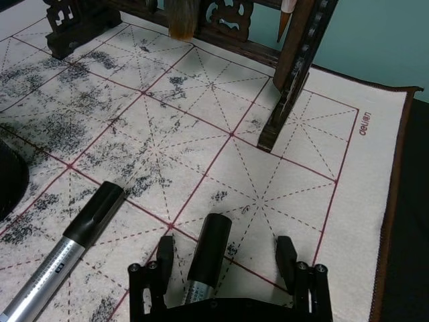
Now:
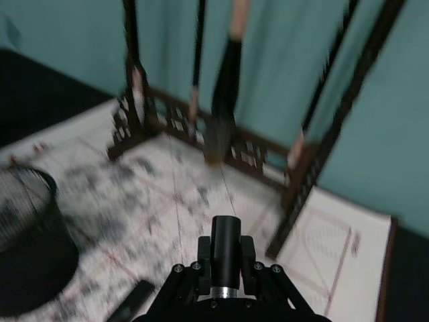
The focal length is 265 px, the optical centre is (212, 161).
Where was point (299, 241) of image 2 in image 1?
[298, 127]
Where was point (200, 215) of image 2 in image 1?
[176, 108]
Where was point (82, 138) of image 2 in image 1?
[15, 33]
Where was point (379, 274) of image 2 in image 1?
[393, 154]
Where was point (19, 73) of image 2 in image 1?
out of view
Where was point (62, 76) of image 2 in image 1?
out of view
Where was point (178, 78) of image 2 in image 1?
out of view
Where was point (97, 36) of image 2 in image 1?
out of view
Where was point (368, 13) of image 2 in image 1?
out of view
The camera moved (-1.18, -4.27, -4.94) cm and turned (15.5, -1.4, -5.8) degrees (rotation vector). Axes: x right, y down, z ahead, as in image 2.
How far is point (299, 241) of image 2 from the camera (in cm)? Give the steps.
In image 1: (298, 127)
Lens distortion: small
With the camera's turn undone = (298, 127) rotated by (-15.5, 1.4, 5.8) degrees = (305, 208)
Disparity in y = 208 - 241 = -33 px
Pixels from centre = 208 - 161 = 47 px
Depth = (focal length * move down - pixels from centre * move ahead) / disparity = (265 * (-4.27) - 47 * (-4.94)) / (-33) = (-1131.55 - (-232.18)) / (-33) = -899.37 / (-33) = 27.3 cm
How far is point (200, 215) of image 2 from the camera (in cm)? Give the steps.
In image 1: (176, 108)
Lens distortion: small
With the camera's turn undone = (176, 108) rotated by (-15.5, 1.4, 5.8) degrees = (185, 177)
Disparity in y = 177 - 215 = -38 px
Pixels from centre = 177 - 161 = 16 px
Depth = (focal length * move down - pixels from centre * move ahead) / disparity = (265 * (-4.27) - 16 * (-4.94)) / (-38) = (-1131.55 - (-79.04)) / (-38) = -1052.51 / (-38) = 27.7 cm
